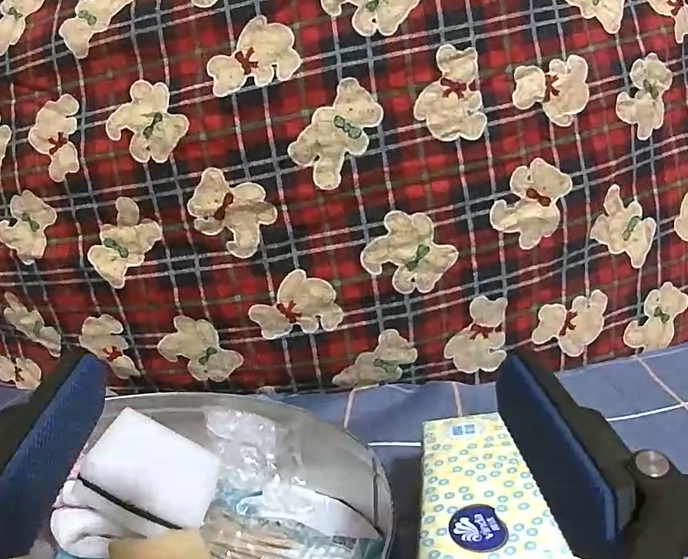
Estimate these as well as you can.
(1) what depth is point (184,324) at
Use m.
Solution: 0.430 m from the camera.
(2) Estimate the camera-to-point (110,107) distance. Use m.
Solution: I'd say 0.381 m.
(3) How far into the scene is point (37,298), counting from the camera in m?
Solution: The depth is 0.436 m.
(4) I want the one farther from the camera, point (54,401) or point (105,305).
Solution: Probably point (105,305).
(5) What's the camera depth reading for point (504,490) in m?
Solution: It's about 0.206 m away.
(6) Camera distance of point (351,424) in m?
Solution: About 0.389 m.
